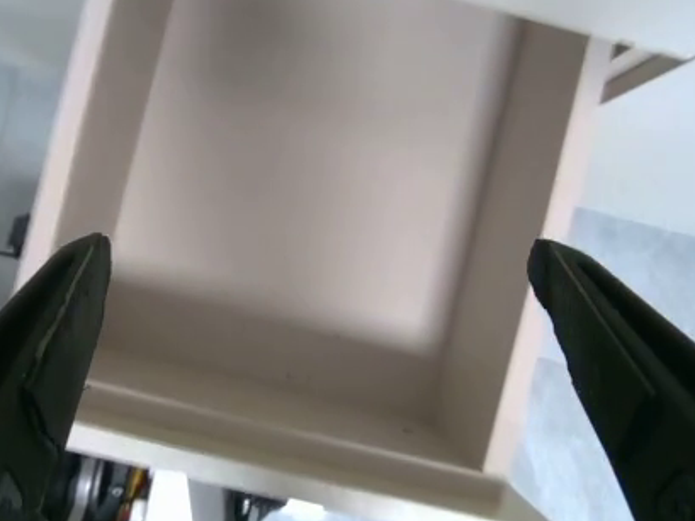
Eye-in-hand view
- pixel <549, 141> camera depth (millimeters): 437
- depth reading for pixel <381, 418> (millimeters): 492
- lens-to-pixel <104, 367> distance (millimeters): 410
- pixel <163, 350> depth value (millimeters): 496
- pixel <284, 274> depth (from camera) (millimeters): 516
